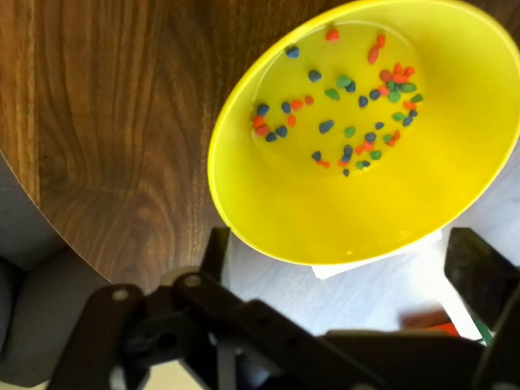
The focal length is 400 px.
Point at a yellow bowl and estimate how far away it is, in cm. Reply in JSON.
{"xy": [316, 216], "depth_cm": 29.1}
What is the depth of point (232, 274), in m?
0.373
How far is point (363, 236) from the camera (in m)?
0.284
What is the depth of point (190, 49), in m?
0.231
